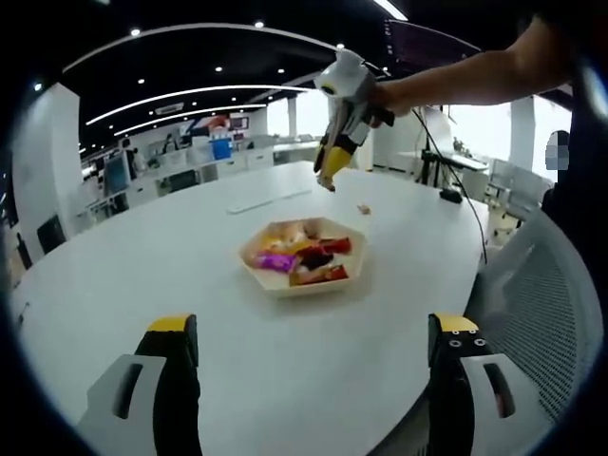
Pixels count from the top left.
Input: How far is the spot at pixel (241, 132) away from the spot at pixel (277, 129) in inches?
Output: 49.6 inches.
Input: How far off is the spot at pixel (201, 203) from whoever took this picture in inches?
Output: 26.0 inches.
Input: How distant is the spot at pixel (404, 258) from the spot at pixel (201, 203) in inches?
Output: 26.6 inches.
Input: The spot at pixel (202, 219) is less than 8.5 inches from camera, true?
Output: No.
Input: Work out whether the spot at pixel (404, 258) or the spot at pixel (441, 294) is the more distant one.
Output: The spot at pixel (404, 258).
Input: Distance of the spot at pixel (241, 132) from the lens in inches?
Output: 188.7 inches.
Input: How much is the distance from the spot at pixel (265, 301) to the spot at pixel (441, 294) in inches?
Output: 10.1 inches.
